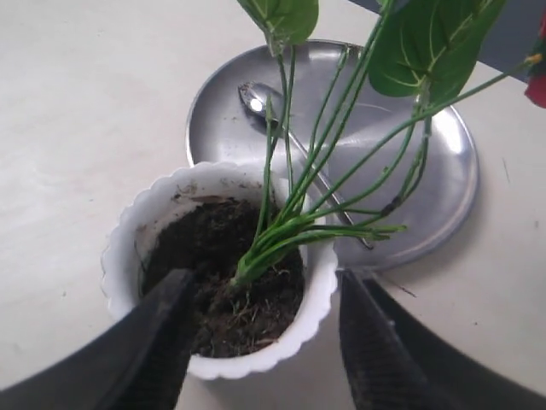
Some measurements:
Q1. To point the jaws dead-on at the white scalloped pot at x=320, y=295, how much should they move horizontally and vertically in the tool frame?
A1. right 2.7 cm, down 6.0 cm

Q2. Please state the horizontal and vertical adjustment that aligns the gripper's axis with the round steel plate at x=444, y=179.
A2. right 15.5 cm, down 5.1 cm

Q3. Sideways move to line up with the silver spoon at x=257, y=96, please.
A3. left 1.0 cm

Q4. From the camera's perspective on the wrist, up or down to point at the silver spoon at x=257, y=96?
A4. up

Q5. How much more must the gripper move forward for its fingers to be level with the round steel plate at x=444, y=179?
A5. 24.9 cm

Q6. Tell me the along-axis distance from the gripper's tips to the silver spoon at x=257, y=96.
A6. 30.4 cm

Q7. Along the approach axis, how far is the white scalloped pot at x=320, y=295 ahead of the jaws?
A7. 8.9 cm

